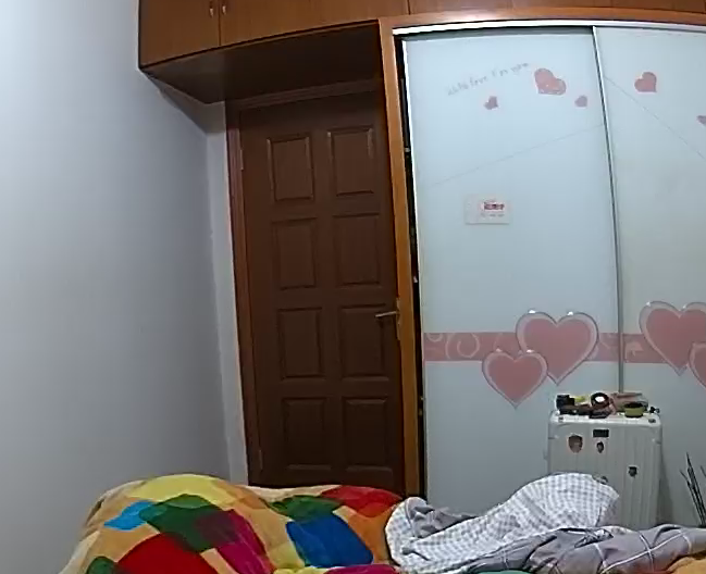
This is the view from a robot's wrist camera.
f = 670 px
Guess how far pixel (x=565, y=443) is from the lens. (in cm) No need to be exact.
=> Approximately 193 centimeters.
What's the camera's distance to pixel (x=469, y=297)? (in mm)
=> Approximately 2352 millimeters.
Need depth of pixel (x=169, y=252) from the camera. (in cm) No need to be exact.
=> Approximately 283 centimeters.
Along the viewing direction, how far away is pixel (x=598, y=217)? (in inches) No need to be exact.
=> Approximately 88 inches.
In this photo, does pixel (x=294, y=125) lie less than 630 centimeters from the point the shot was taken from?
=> Yes.
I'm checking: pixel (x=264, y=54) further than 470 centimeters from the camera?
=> No.
